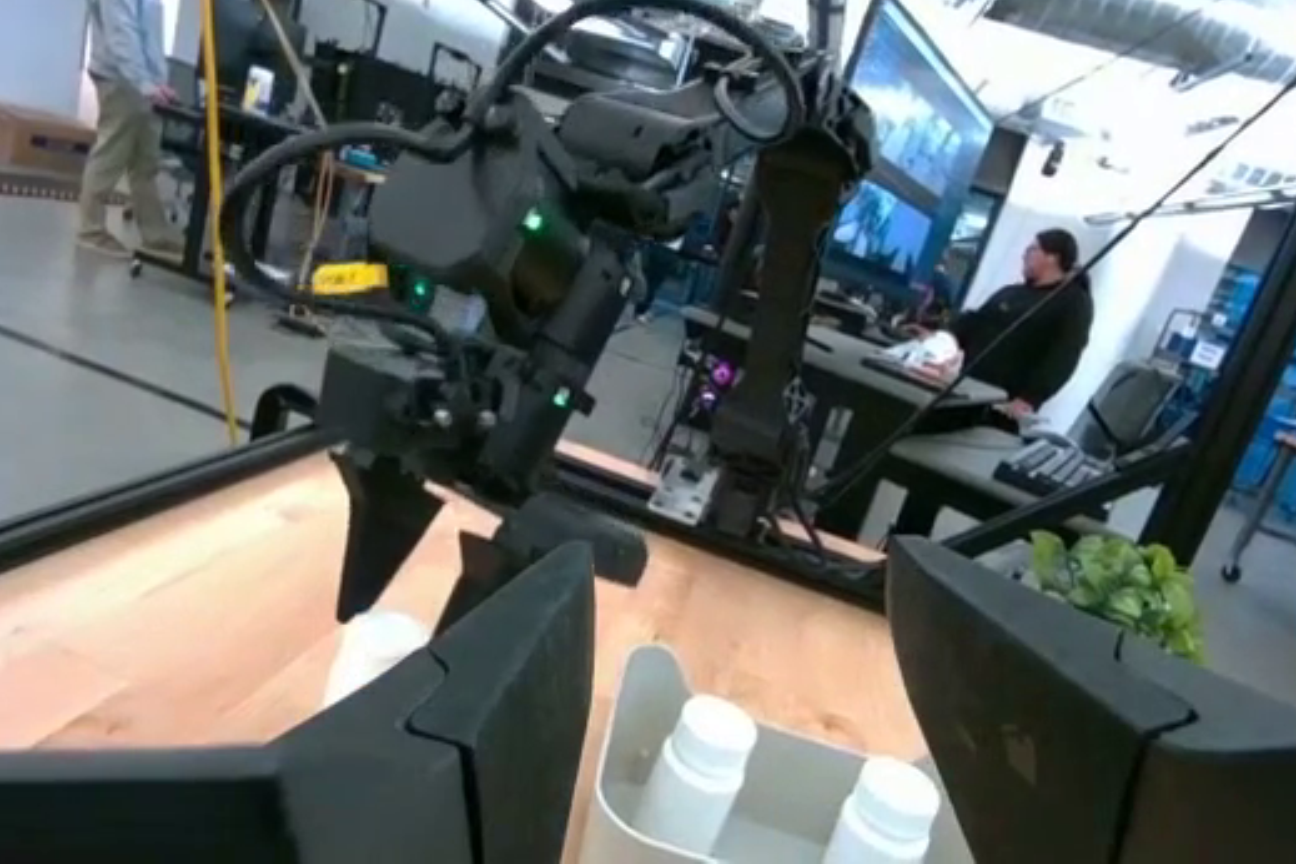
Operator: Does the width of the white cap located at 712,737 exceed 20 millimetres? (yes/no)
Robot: yes
